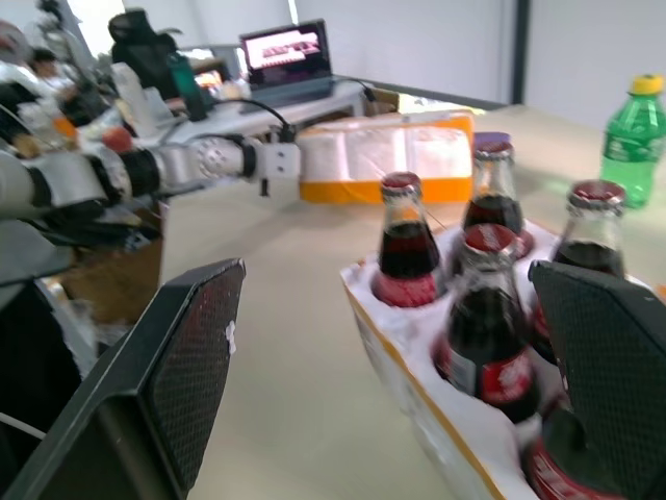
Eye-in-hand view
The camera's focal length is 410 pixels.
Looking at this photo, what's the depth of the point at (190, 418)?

6.8 cm

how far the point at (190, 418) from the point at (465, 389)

18.9 cm

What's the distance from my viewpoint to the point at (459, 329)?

21.7 cm

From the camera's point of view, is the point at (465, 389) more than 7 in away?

Yes

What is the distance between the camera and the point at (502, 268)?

19.9 cm

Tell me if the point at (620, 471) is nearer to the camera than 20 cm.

Yes

